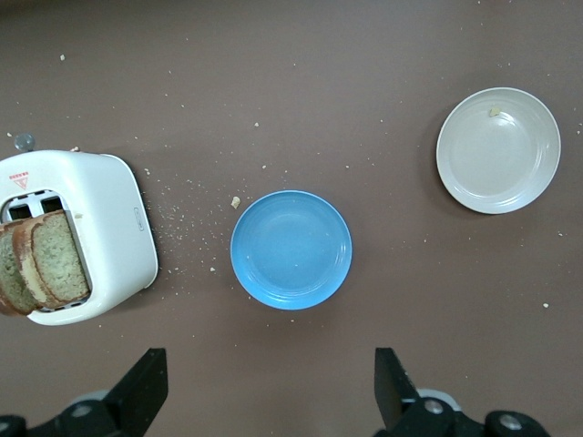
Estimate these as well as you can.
The spot occupied by the blue plate @ 290,243 is where the bread @ 16,300 needs to end up; what move in the camera's left/right, up/down and forward/back directions gets it there? Use meters.
0.302 metres to the right, 0.052 metres up and 0.200 metres forward

I'm trying to figure out the layout here. Is the blue plate @ 290,243 on the left or the right of the slice in the photo?
right

in the frame, does the blue plate @ 290,243 sit left or right of the toaster?
right

